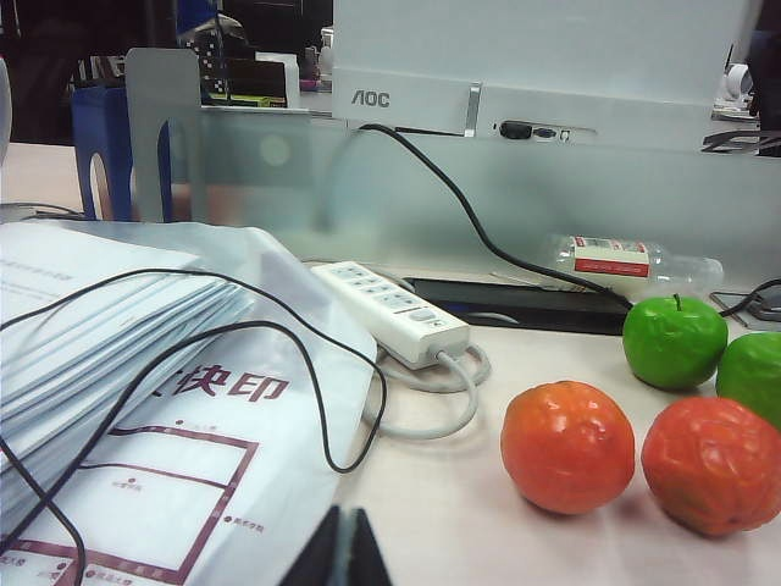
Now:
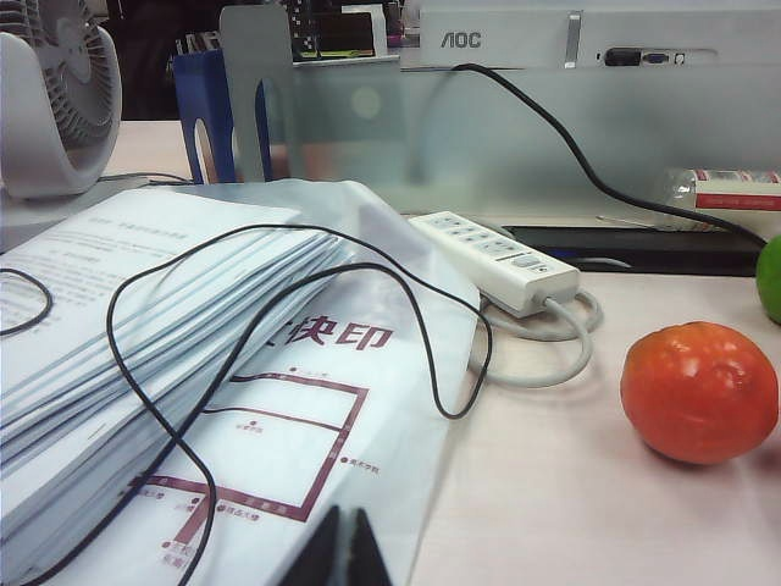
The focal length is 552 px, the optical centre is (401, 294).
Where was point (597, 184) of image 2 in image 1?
[489, 246]
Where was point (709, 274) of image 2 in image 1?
[585, 332]
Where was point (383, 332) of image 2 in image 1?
[279, 383]
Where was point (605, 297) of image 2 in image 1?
[494, 351]
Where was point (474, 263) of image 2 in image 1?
[373, 314]
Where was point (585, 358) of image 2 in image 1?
[471, 411]
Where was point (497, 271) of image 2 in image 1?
[394, 324]
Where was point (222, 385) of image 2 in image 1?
[102, 438]
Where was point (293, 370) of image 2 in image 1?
[180, 423]
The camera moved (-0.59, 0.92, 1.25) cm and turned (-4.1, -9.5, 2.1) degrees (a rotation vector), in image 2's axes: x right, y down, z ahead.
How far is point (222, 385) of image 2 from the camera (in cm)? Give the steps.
Match in image 1: (102, 438)
Lens distortion: small
Corrected for the turn = (102, 438) rotated by (4.1, 9.5, -2.1) degrees = (219, 396)
Disparity in y = 396 - 385 = 11 px
Pixels from centre = 396 - 294 = 102 px
Depth = (focal length * move down - pixels from centre * move ahead) / disparity = (552 * 0.92 - 102 * 1.25) / 11 = (507.84 - 127.5) / 11 = 380.34 / 11 = 34.6 cm
